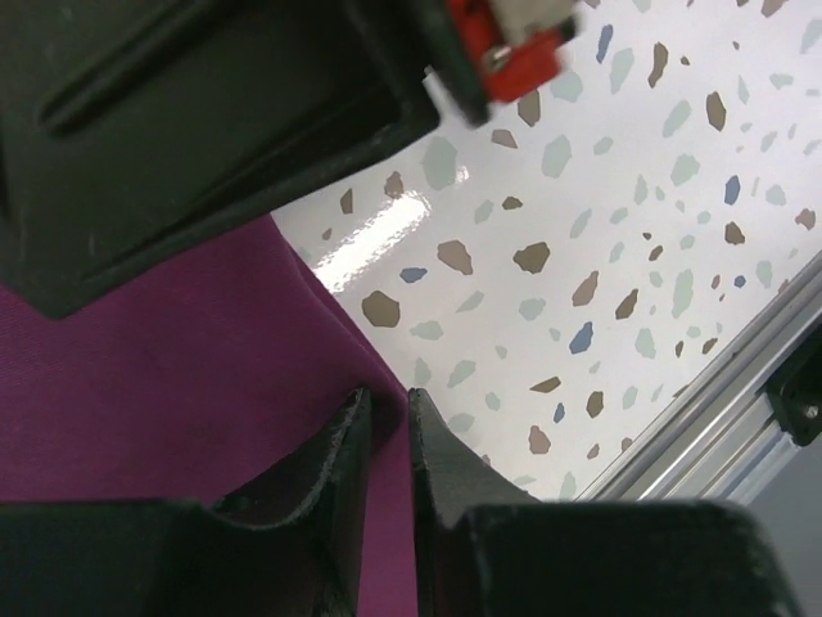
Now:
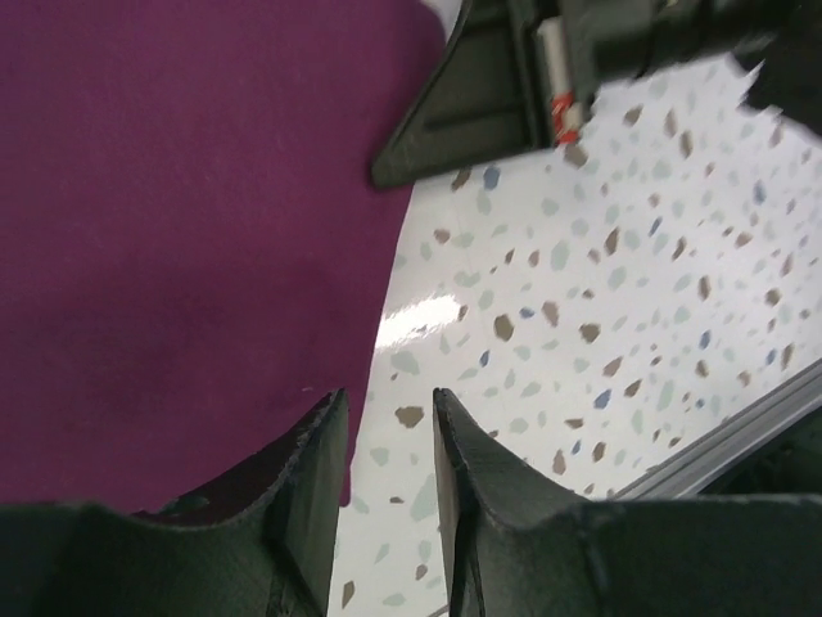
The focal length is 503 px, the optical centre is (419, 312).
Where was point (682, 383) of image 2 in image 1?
[707, 266]
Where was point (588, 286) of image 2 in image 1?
[510, 189]
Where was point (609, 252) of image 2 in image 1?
[531, 122]
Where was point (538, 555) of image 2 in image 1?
on the gripper
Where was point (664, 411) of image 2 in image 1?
[685, 314]
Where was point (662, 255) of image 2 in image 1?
[629, 87]
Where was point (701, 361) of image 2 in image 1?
[731, 224]
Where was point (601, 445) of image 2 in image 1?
[598, 394]
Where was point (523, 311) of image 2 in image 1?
[407, 274]
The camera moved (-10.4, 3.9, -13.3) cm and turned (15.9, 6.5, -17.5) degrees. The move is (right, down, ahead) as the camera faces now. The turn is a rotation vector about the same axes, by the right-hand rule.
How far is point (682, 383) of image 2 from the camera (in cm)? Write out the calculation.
In image 1: (707, 266)
Lens distortion: small
With the camera's turn undone = (707, 266) rotated by (-15.9, -6.5, 17.5) degrees = (624, 483)
Shift in y = 483 - 383 = 100 px
Pixels from centre = 483 - 312 = 171 px
Depth = (focal length · move down - pixels from centre · move ahead) / shift = (503 · 3.9 - 171 · (-13.3)) / 100 = (1961.7 - (-2274.3)) / 100 = 4236 / 100 = 42.4 cm
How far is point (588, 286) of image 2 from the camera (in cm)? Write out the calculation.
In image 1: (510, 189)
Lens distortion: small
With the camera's turn undone = (510, 189) rotated by (-15.9, -6.5, 17.5) degrees = (462, 353)
Shift in x = 462 - 588 = -126 px
Pixels from centre = 462 - 419 = 43 px
Depth = (focal length · move right - pixels from centre · move ahead) / shift = (503 · (-10.4) - 43 · (-13.3)) / (-126) = (-5231.2 - (-571.9)) / (-126) = -4659.3 / (-126) = 37.0 cm
